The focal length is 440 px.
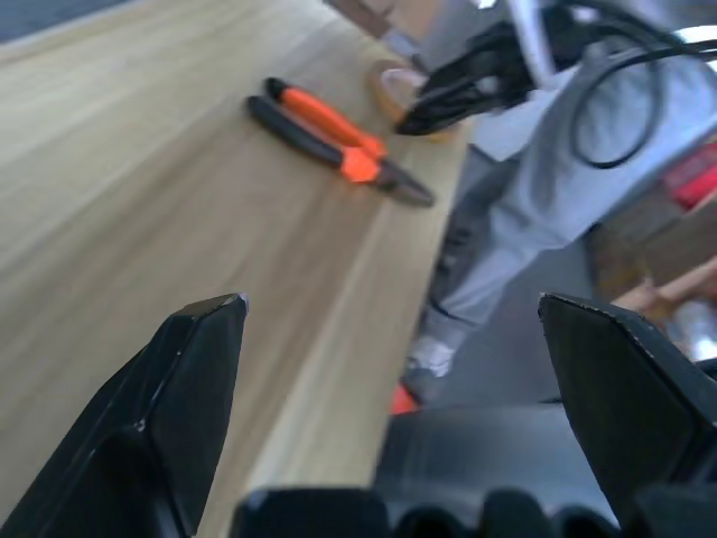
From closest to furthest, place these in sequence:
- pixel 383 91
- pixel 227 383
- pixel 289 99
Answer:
pixel 227 383, pixel 289 99, pixel 383 91

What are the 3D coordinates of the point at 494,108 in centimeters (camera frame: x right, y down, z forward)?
(9.9, -11.9, 32.1)

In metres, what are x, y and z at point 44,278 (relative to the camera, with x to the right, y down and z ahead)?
(-0.139, 0.003, 0.194)

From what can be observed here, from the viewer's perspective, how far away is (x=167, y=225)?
0.779 ft

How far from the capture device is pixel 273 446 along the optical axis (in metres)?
0.199

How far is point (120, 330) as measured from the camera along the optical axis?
19.7 centimetres

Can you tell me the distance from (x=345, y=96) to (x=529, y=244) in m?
0.618

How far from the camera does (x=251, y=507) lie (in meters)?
0.049

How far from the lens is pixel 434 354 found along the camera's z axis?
3.218 ft

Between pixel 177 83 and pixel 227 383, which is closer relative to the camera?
pixel 227 383

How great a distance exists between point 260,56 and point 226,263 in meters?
0.218

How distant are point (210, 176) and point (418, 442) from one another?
253 millimetres

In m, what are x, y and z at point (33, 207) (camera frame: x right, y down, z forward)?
(-0.155, -0.030, 0.209)

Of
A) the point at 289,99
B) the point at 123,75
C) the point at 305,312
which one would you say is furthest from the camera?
the point at 289,99

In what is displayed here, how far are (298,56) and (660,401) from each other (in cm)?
40.6

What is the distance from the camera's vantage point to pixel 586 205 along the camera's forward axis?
79.3 cm

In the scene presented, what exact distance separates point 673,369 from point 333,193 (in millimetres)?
266

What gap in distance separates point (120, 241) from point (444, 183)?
0.860 ft

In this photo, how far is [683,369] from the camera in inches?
2.64

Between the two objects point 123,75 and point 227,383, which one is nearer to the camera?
point 227,383

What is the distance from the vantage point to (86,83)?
265 mm

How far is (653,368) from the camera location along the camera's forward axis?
0.068m

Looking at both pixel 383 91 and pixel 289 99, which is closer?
pixel 289 99
